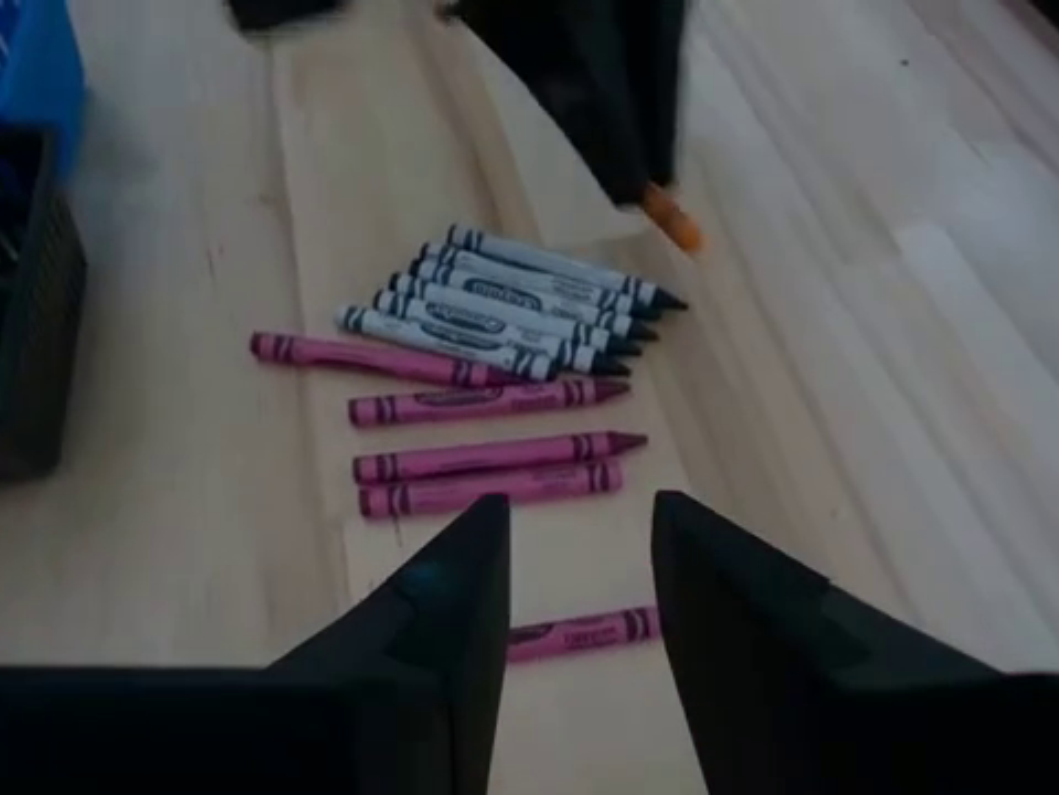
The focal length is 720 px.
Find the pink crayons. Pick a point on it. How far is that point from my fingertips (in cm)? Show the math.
Where the fingertips would meet: at (580, 523), depth ≈ 10.9 cm
Pink crayons: at (457, 409), depth ≈ 23.0 cm
Ahead = object depth - fingertip depth = 23.0 - 10.9 = 12.1 cm
Right of the fingertips ≈ -2.7 cm
Down from the fingertips ≈ -1.6 cm
Total distance = √(ahead² + right² + down²) = √(12.1² + (-2.7)² + (-1.6)²) = 12.5 cm
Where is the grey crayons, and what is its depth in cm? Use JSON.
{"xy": [504, 292], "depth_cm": 25.4}
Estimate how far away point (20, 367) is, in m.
0.187
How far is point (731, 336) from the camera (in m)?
0.256
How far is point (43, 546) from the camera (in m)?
0.208
